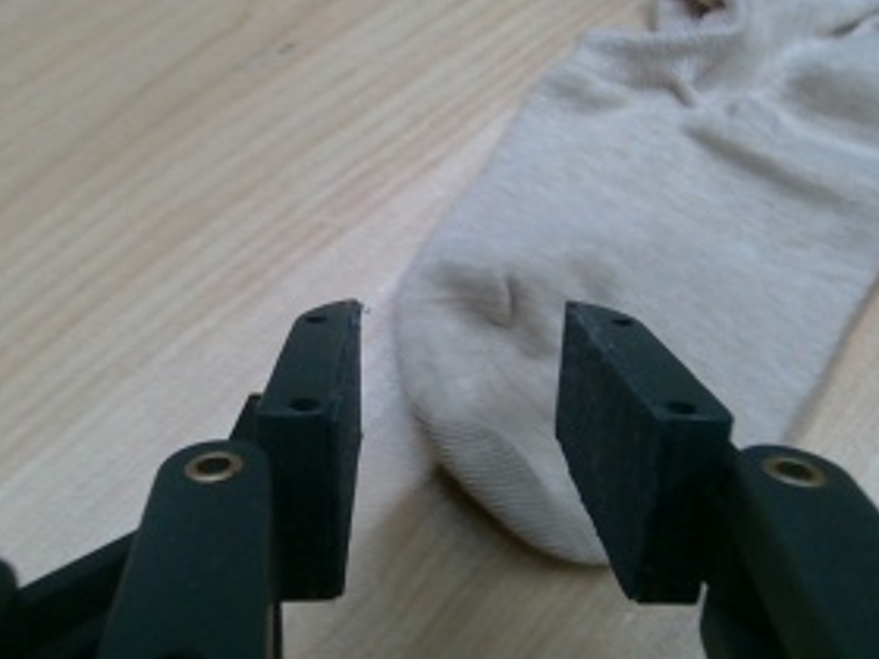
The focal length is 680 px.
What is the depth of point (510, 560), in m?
0.12
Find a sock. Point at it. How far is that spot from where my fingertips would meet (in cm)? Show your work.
Where the fingertips would meet: at (453, 365), depth ≈ 11.4 cm
Sock: at (692, 196), depth ≈ 15.3 cm
Forward = object depth − fingertip depth = 15.3 − 11.4 = 3.9 cm
Right of the fingertips ≈ 5.7 cm
Down from the fingertips ≈ -3.6 cm
Distance = √(forward² + right² + down²) = √(3.9² + 5.7² + (-3.6)²) = 7.8 cm
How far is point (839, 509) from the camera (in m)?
0.06
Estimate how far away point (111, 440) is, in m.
0.14
